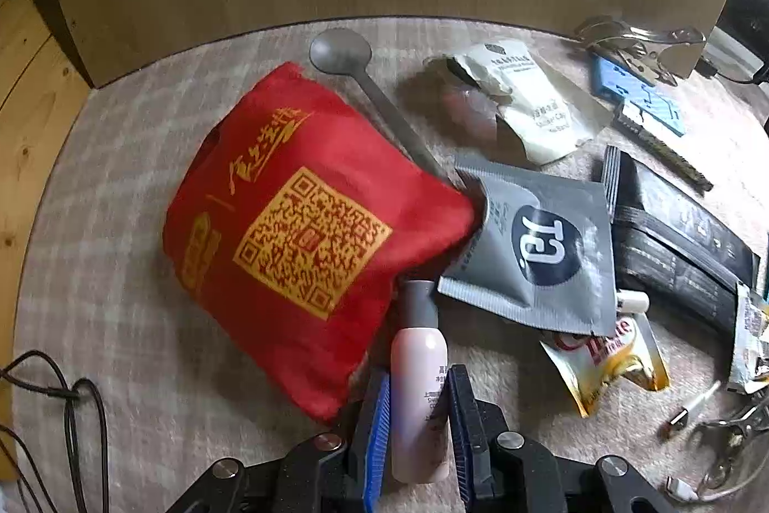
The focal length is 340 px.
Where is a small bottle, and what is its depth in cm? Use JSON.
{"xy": [418, 346], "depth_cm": 11.5}
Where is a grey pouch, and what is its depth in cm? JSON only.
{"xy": [538, 264], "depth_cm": 13.0}
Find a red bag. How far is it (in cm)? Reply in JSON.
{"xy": [297, 216], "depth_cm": 11.4}
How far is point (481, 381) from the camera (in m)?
0.143
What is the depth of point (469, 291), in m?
0.128
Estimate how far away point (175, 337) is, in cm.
14.3
